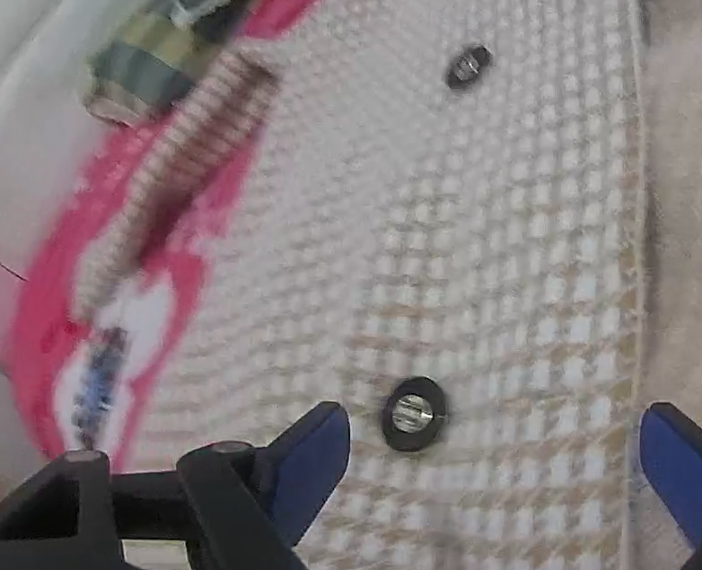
Depth estimate for point (111,525), please. In m, please. The camera is 0.076 metres from point (111,525).
Along the viewing direction, how far away is point (65,434)? In m, please. 0.531 metres or so.
Depth of point (176,21) from the viewer? In m, please. Close to 0.776 metres.
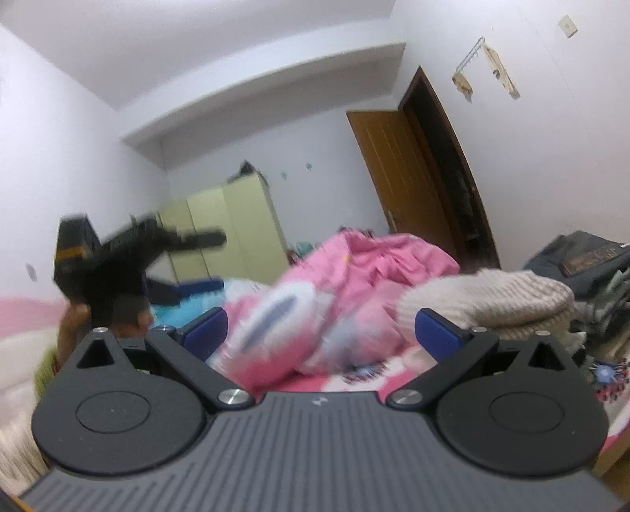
Depth estimate for point (448,243), please. In m, please. The camera is 2.875 metres from point (448,243).
Along the viewing direction, how far away is point (275,43)? In m, please. 2.209 metres or so.
Depth of point (193,128) from the viewer? In m, please. Close to 2.936 metres.
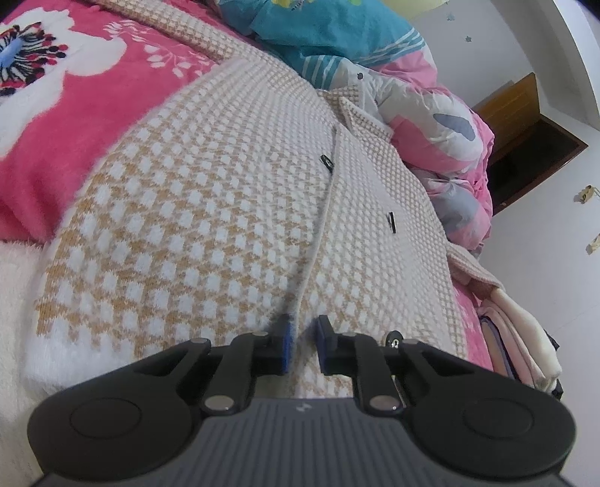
Depth estimate for point (533,339), please. In m, please. The camera is 0.454 metres from point (533,339).
Along the viewing direction, how far away is point (257,230)? In m, please. 0.167 metres or so.
Depth of point (409,97) from the viewer? In m, please. Close to 0.515 metres.
